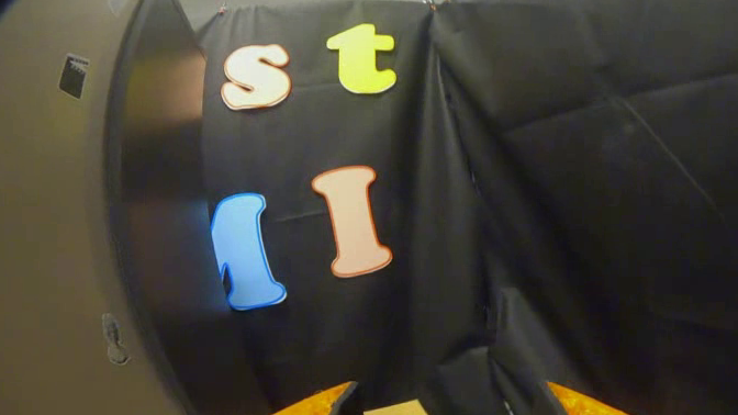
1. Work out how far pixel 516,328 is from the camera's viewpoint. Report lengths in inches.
Its depth is about 28.3 inches.
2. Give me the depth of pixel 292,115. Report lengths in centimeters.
The depth is 88.6 centimeters.
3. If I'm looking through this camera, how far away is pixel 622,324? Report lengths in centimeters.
Pixel 622,324 sits about 43.1 centimeters away.
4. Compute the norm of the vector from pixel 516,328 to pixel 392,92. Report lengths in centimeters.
Roughly 79.1 centimeters.
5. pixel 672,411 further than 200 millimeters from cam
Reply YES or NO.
YES
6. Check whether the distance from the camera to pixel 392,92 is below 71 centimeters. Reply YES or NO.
NO
